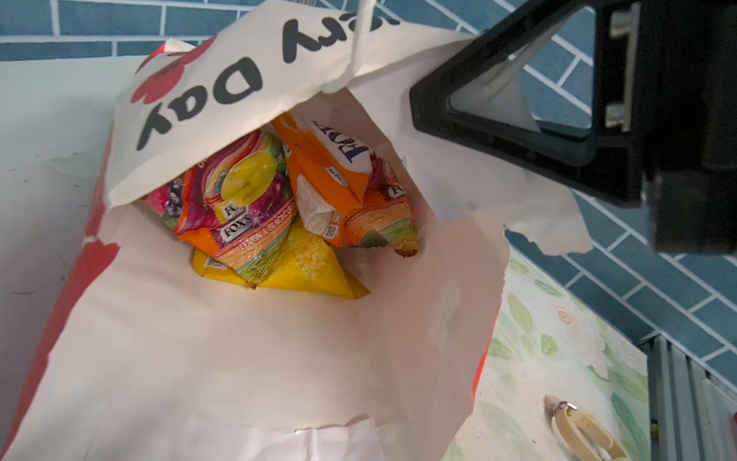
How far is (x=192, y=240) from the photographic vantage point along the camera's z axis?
262mm

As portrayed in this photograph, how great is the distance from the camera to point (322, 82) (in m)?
0.119

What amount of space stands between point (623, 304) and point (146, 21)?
2.413 ft

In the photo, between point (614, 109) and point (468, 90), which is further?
point (468, 90)

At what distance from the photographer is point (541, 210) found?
14.3cm

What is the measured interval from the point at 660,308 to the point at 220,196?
60.6 centimetres

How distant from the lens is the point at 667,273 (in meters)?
0.538

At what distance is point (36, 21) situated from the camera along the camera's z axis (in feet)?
1.270

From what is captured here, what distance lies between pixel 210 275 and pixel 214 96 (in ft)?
0.626

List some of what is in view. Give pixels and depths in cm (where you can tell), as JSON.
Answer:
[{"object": "paper bag", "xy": [235, 355]}, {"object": "multicolour packet", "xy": [235, 211], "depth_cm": 26.2}, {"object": "yellow packet", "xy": [306, 266], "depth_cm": 29.7}]

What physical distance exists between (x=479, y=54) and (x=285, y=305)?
228 millimetres

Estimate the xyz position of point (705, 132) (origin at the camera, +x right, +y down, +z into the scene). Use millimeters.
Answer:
(68, -18, 83)

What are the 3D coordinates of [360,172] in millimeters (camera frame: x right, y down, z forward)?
(-6, -34, 258)

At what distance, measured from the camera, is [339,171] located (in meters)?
0.257

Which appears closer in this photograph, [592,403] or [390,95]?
[390,95]

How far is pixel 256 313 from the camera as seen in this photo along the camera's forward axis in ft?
0.930

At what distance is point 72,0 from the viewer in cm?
40.4

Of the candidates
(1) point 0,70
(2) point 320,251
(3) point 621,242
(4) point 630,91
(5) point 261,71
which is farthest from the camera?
(3) point 621,242
